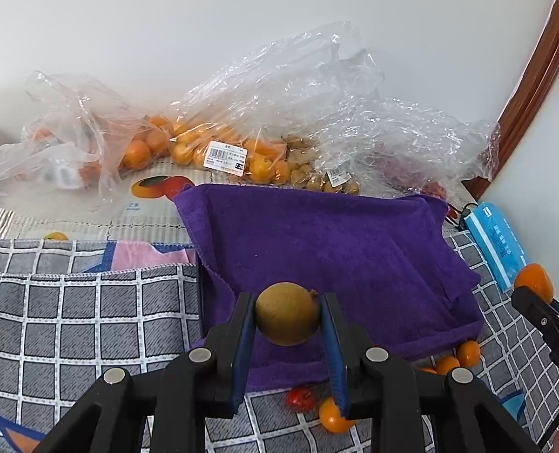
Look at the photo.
<question>How far is the spot at pixel (165, 165) from where the picture was taken in metres?</question>
<answer>0.367 m</answer>
<question>Check whether the distance from the camera to the spot at pixel (480, 293) exceeds 0.2 m. Yes or no?</question>
<answer>yes</answer>
<question>Quick one: depth of the spot at pixel (56, 184) in metres?</question>
<answer>0.262 m</answer>
<question>Estimate the true distance between the spot at pixel (165, 165) and the spot at pixel (145, 304). (Unit: metres)</question>
<answer>0.209 m</answer>
<question>Guess how far the spot at pixel (450, 118) is from the lens. (Unit: metres)</question>
<answer>0.289 m</answer>
<question>How far off is the spot at pixel (145, 304) from whoever took this picture in metres?</question>
<answer>0.232 m</answer>
